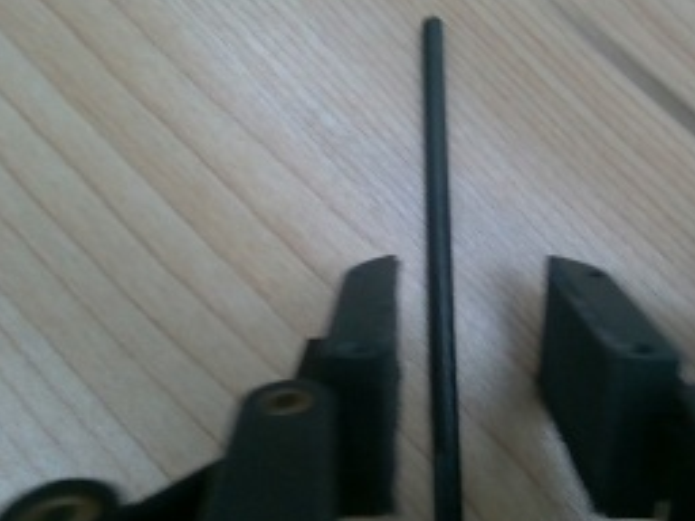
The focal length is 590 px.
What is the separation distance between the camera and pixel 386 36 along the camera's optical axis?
128mm

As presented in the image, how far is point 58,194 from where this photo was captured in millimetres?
126

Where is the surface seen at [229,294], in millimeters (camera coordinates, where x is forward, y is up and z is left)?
(117, -7, 22)

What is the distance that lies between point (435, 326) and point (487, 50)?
61 mm

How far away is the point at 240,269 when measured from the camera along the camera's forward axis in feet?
0.387

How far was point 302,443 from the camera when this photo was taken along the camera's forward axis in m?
0.061

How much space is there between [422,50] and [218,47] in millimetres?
44

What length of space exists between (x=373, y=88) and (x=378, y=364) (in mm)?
73

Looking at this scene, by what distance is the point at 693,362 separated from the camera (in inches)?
4.11

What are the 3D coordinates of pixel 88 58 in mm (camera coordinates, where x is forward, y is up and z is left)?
(133, 43, 54)

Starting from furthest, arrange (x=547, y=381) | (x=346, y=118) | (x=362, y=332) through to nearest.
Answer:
(x=346, y=118)
(x=547, y=381)
(x=362, y=332)

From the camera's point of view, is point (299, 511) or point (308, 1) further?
point (308, 1)

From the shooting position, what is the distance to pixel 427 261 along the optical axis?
0.115m

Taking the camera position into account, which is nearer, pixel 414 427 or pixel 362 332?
pixel 362 332

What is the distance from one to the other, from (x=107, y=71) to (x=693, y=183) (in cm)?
12.5

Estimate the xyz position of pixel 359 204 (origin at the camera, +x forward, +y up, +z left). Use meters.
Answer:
(0.119, 0.011, -0.003)

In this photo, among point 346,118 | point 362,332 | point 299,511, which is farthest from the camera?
point 346,118

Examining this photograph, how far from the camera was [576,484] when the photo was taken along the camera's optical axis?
0.101 metres

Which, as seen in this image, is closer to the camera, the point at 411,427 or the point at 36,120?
the point at 411,427

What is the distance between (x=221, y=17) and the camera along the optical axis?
133 millimetres

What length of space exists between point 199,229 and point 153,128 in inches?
0.96

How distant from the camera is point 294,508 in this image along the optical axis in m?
0.053

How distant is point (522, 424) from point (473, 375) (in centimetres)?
1.3
